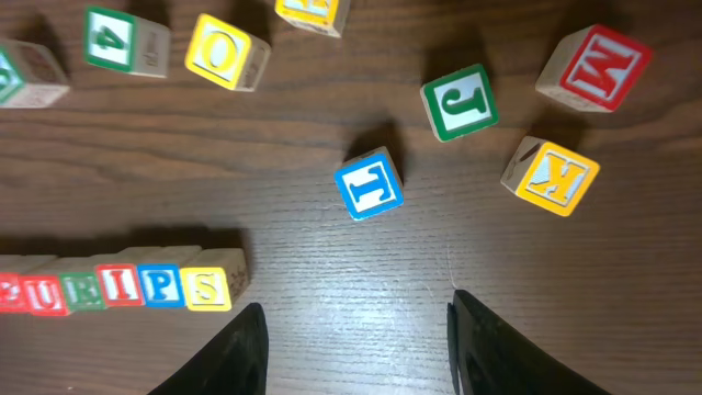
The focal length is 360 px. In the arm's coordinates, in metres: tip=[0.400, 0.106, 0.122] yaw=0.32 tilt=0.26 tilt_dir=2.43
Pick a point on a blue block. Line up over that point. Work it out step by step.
Blue block: pixel (366, 177)
Spot straight below the gripper: (374, 221)
Offset right in the image ≈ -0.004 m
Offset up in the image ≈ 0.024 m
Image right, in the arm's axes = (cos(yaw), sin(yaw)) = (cos(0.32), sin(0.32)) = (0.949, 0.315)
Image up, in the arm's axes = (-sin(yaw), cos(yaw)) = (-0.315, 0.949)
Move = offset right × image right + offset up × image up = -0.004 × (0.949, 0.315) + 0.024 × (-0.315, 0.949) = (-0.011, 0.022) m
New position = tip + move = (0.400, 0.106) + (-0.011, 0.022) = (0.389, 0.128) m
Length of the move = √((-0.011)² + 0.022²) = 0.025 m
Lined up already (within 0.02 m)? 0.025 ≥ 0.02, so no
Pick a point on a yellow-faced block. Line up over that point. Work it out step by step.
Yellow-faced block: pixel (550, 175)
Spot straight below the gripper: (374, 221)
Offset right in the image ≈ 0.087 m
Offset up in the image ≈ 0.028 m
Image right, in the arm's axes = (cos(yaw), sin(yaw)) = (cos(0.32), sin(0.32)) = (0.949, 0.315)
Image up, in the arm's axes = (-sin(yaw), cos(yaw)) = (-0.315, 0.949)
Move = offset right × image right + offset up × image up = 0.087 × (0.949, 0.315) + 0.028 × (-0.315, 0.949) = (0.074, 0.054) m
New position = tip + move = (0.400, 0.106) + (0.074, 0.054) = (0.474, 0.160) m
Length of the move = √(0.074² + 0.054²) = 0.092 m
Lined up already (within 0.02 m)? 0.092 ≥ 0.02, so no
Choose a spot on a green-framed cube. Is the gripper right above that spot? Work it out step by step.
Green-framed cube: pixel (456, 97)
Spot straight below the gripper: (374, 221)
Offset right in the image ≈ 0.039 m
Offset up in the image ≈ 0.065 m
Image right, in the arm's axes = (cos(yaw), sin(yaw)) = (cos(0.32), sin(0.32)) = (0.949, 0.315)
Image up, in the arm's axes = (-sin(yaw), cos(yaw)) = (-0.315, 0.949)
Move = offset right × image right + offset up × image up = 0.039 × (0.949, 0.315) + 0.065 × (-0.315, 0.949) = (0.017, 0.074) m
New position = tip + move = (0.400, 0.106) + (0.017, 0.074) = (0.417, 0.180) m
Length of the move = √(0.017² + 0.074²) = 0.076 m
Lined up (within 0.02 m)? 0.076 ≥ 0.02, so no
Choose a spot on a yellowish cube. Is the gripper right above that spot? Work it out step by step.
Yellowish cube: pixel (227, 55)
Spot straight below the gripper: (374, 221)
Offset right in the image ≈ -0.077 m
Offset up in the image ≈ 0.087 m
Image right, in the arm's axes = (cos(yaw), sin(yaw)) = (cos(0.32), sin(0.32)) = (0.949, 0.315)
Image up, in the arm's axes = (-sin(yaw), cos(yaw)) = (-0.315, 0.949)
Move = offset right × image right + offset up × image up = -0.077 × (0.949, 0.315) + 0.087 × (-0.315, 0.949) = (-0.100, 0.058) m
New position = tip + move = (0.400, 0.106) + (-0.100, 0.058) = (0.300, 0.164) m
Length of the move = √((-0.100)² + 0.058²) = 0.116 m
Lined up (within 0.02 m)? 0.116 ≥ 0.02, so no
